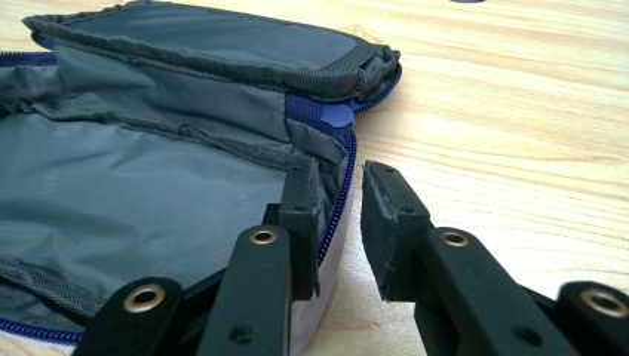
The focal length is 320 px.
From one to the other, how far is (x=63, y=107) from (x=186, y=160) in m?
0.091

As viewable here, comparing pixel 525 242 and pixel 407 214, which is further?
pixel 525 242

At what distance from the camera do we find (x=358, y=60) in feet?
0.478

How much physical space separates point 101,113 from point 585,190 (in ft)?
0.824

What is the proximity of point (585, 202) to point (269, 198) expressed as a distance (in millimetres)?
142

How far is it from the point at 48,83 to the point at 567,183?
28.3 cm

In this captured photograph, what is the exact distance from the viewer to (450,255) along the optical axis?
0.214ft

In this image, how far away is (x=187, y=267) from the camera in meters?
0.122

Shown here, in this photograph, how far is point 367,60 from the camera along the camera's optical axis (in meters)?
0.149

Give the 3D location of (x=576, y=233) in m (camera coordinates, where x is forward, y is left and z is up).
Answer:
(0.137, -0.112, -0.024)

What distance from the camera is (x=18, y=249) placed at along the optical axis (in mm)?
130

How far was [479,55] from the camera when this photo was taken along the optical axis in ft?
0.674

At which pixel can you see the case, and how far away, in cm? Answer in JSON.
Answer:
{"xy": [149, 200], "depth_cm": 14.9}

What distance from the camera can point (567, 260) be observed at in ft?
0.430

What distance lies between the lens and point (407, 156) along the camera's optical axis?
0.542ft

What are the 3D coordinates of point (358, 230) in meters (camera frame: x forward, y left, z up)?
(0.136, -0.019, -0.022)

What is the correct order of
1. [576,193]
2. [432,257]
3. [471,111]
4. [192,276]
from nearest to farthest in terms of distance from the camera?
[432,257], [192,276], [576,193], [471,111]

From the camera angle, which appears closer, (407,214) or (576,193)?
(407,214)
